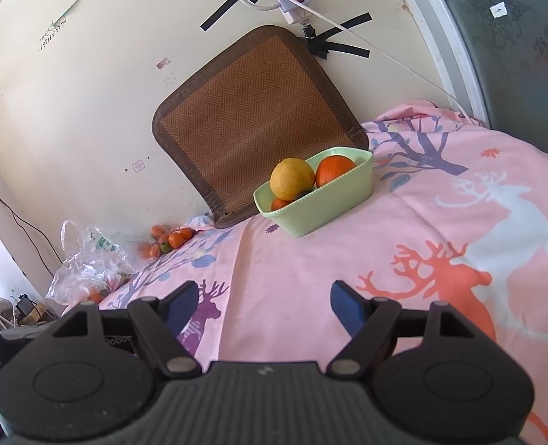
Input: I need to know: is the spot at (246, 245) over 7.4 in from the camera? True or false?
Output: true
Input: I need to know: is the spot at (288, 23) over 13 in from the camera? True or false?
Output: true
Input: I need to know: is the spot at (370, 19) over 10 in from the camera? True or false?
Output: true
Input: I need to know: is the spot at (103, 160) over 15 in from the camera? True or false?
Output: true
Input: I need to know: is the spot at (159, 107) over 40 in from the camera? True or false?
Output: false
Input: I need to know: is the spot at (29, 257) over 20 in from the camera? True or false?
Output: true
